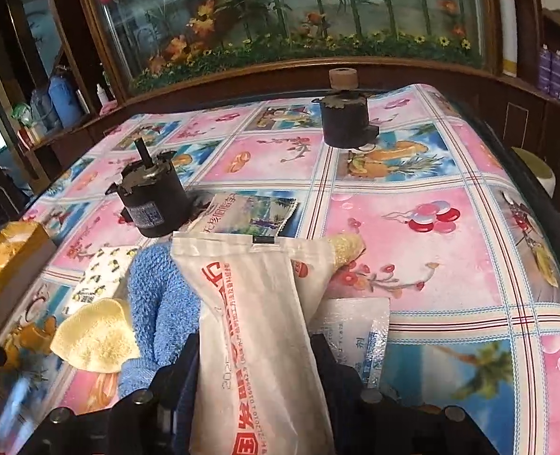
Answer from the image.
Input: the depth at the spot at (78,349) in centimeters?
Output: 14.4 cm
Input: Work out how far the spot at (150,79) is from the camera's viewpoint. [centimeters]
Output: 127.8 cm
Input: Estimate depth: the spot at (421,421). [centimeters]
Output: 6.2 cm
Input: Out of the spot at (183,128) and the spot at (445,210), which one is the farther away?
Output: the spot at (183,128)
Input: How far apart are the spot at (233,371) and the spot at (183,128) in real space, point to point in centimeters?
Output: 53.4 cm
Input: Which lies at the greater depth: the spot at (101,150) or the spot at (233,371)?
Output: the spot at (101,150)
Input: What's the straight distance from the spot at (101,150) over to the spot at (421,421) in centimeters?
Output: 67.2 cm
